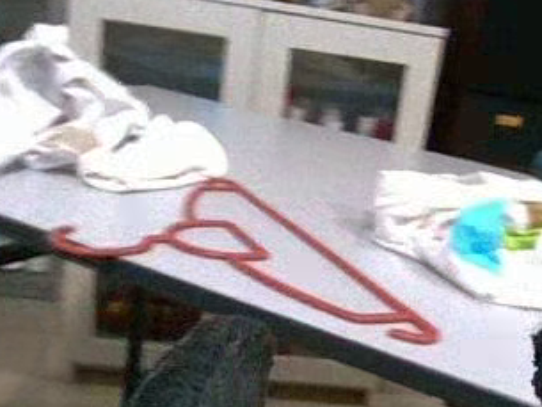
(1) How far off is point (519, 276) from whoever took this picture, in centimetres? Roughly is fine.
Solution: Roughly 51 cm from the viewpoint.
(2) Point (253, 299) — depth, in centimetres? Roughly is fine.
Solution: 45 cm from the camera.
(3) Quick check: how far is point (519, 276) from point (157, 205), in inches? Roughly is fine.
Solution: Somewhere around 12 in.
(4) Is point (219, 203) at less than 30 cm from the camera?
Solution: No
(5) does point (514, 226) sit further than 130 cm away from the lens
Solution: No
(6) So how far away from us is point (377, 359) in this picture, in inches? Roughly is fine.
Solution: The camera is 16 in from point (377, 359).
